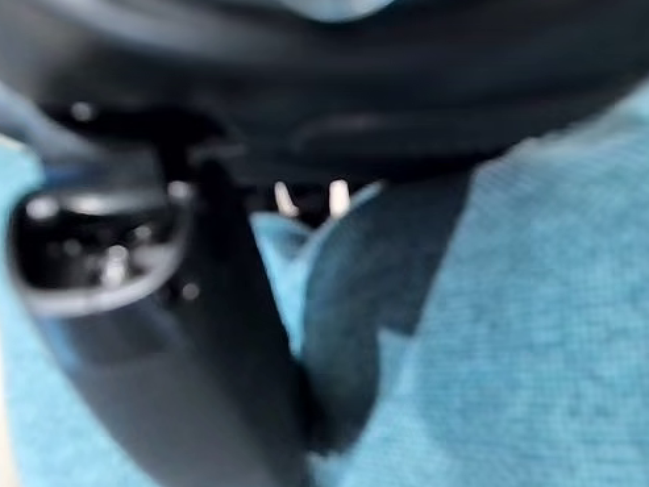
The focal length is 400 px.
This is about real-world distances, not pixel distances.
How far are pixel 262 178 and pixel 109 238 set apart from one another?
0.089 feet

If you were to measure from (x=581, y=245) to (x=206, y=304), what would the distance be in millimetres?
63

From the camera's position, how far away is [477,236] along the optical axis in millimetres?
75

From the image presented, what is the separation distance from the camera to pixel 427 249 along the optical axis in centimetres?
8.0

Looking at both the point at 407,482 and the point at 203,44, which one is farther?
the point at 407,482

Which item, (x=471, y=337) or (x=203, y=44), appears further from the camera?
(x=471, y=337)

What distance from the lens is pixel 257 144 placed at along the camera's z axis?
0.064 metres

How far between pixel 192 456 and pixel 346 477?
34 mm

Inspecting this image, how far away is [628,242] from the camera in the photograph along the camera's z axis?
0.201ft

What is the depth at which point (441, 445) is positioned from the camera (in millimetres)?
77

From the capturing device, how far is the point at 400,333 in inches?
3.25

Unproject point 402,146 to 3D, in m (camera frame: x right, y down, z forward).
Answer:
(0.013, -0.016, 0.065)

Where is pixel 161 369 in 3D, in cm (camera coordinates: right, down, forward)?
(-2.5, 1.9, 6.2)

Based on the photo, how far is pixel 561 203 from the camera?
0.067 meters

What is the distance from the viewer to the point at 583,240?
6.5 cm

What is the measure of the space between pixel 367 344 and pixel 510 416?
3.1cm

